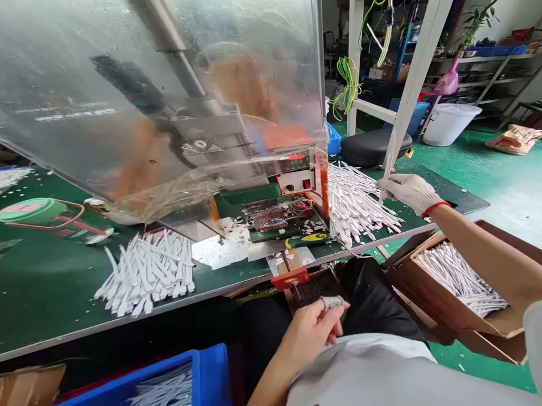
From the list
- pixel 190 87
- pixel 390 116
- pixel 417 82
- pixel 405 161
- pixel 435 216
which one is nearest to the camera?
pixel 190 87

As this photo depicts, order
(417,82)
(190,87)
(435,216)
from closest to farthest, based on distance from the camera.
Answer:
1. (190,87)
2. (435,216)
3. (417,82)

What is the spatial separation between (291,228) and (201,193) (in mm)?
257

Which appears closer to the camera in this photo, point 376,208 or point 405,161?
point 376,208

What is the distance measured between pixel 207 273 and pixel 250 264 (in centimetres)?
9.7

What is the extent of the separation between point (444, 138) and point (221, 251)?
2746mm

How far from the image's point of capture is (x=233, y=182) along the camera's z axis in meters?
0.277

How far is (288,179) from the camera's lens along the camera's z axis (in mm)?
334

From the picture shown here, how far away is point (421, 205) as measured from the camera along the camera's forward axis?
269 millimetres

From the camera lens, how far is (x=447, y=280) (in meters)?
0.451

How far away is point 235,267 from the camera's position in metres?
0.456

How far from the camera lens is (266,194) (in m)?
0.335

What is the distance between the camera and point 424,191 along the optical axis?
26.8 centimetres

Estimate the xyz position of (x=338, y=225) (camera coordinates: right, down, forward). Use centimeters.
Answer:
(17.4, 7.9, 43.6)

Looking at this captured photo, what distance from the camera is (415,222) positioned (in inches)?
16.08

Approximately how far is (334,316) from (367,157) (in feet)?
2.076

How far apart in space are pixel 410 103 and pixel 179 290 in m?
0.807

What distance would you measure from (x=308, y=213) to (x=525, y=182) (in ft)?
7.782

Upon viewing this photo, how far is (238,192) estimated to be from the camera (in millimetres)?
338

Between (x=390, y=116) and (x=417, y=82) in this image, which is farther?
(x=390, y=116)

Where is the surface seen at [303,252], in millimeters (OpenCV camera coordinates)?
(78, 157, 425)

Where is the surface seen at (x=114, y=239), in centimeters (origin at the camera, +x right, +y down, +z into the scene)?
(-41.7, 13.5, 63.8)

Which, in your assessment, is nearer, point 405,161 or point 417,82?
point 417,82
